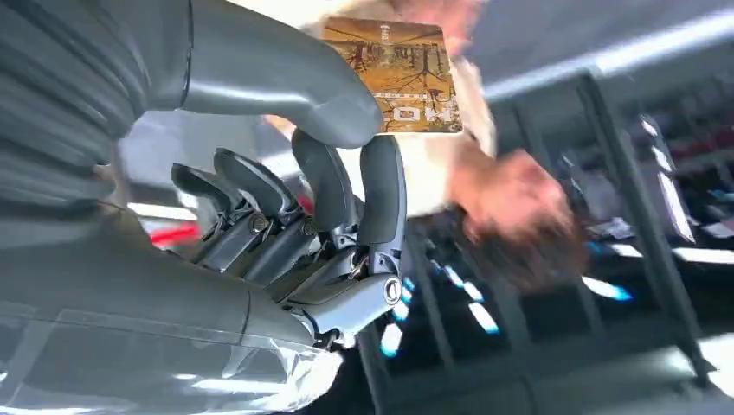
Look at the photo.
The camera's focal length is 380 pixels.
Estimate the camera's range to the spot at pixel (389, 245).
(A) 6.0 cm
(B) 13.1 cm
B
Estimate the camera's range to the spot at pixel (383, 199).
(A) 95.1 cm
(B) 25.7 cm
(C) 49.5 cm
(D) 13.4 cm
D
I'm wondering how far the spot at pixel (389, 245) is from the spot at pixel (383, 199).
1.7 cm
